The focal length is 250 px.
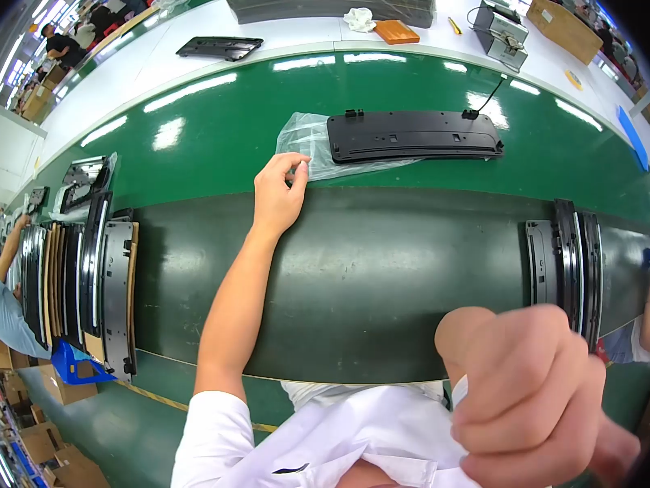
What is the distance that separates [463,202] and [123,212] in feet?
2.380

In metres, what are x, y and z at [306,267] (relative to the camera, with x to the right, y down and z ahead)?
(-0.030, 0.038, 0.406)

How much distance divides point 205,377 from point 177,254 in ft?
0.841

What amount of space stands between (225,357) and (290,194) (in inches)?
10.21

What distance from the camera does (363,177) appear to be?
1.423 feet

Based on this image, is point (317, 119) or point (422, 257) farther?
point (317, 119)

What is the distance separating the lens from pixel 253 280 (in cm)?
35.6

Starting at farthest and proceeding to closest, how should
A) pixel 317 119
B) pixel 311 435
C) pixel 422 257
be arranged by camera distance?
pixel 317 119, pixel 422 257, pixel 311 435

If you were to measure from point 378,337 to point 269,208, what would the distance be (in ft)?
0.868

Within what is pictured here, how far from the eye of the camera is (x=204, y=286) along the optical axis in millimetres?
426

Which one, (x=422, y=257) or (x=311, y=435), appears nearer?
(x=311, y=435)

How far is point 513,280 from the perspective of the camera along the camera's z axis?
0.363 metres

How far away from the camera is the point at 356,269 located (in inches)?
15.69

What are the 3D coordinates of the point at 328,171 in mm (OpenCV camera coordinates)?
(8, -129, 435)

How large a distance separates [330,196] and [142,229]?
416 mm

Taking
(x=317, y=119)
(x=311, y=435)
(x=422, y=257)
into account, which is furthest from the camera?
(x=317, y=119)

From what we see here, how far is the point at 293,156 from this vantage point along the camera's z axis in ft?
1.243

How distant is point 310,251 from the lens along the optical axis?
1.341 feet

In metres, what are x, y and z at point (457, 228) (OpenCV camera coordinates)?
(0.229, -0.030, 0.388)

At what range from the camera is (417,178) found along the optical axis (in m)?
0.424

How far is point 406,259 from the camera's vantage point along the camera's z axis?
0.394 m

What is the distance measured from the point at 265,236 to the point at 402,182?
0.258m
